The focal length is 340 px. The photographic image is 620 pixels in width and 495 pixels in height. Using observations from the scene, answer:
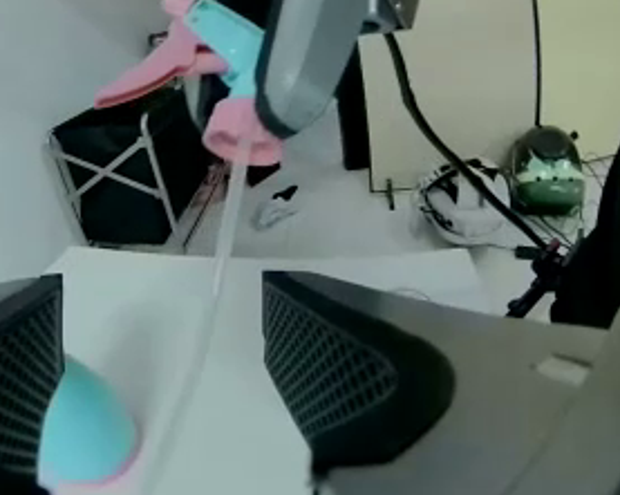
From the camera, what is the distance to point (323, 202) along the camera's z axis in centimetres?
198.4

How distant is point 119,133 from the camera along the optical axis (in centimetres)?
107.6

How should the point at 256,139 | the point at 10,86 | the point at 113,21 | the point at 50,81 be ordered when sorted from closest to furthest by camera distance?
the point at 256,139 → the point at 10,86 → the point at 50,81 → the point at 113,21

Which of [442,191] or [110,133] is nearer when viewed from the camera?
[110,133]

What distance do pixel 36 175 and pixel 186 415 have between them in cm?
129.5

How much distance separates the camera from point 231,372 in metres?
0.35

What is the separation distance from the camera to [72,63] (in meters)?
1.15

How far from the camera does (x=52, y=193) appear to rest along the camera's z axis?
3.831 feet

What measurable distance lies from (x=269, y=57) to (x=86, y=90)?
5.637 feet

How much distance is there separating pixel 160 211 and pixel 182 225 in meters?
0.32

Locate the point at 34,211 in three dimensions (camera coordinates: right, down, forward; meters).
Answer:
(-1.083, -0.063, 1.082)

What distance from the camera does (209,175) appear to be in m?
1.98

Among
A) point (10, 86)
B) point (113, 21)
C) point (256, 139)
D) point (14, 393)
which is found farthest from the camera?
point (113, 21)

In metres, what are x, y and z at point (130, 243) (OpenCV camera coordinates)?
(-0.781, 0.022, 1.416)

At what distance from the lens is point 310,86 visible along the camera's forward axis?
120 mm

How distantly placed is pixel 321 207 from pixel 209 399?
5.486 feet

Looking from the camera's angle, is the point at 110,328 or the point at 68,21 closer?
the point at 110,328

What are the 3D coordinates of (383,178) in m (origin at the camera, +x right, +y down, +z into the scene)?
(0.395, -0.344, 1.869)

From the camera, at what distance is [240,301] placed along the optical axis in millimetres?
427

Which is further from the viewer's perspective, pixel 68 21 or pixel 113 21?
pixel 113 21

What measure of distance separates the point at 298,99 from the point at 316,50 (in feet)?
0.07

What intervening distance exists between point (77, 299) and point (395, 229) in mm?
1498

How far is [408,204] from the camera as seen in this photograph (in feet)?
6.04
